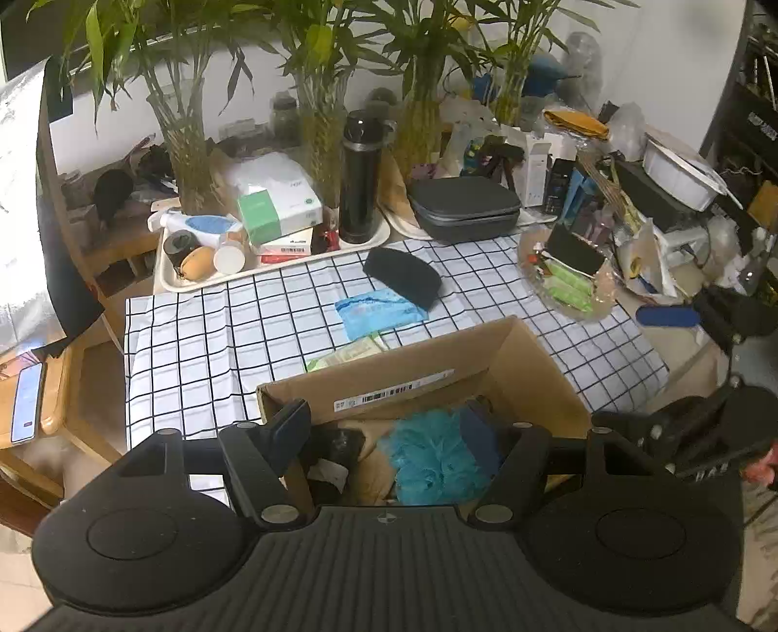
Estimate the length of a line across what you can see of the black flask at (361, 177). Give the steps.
Physical size: about 5.9 cm
Endpoints: (341, 176), (378, 178)
Apparent size = sqrt((378 - 341)^2 + (178 - 176)^2) = 37 px
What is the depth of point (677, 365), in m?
0.538
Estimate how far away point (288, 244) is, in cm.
58.6
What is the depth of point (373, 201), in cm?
59.6
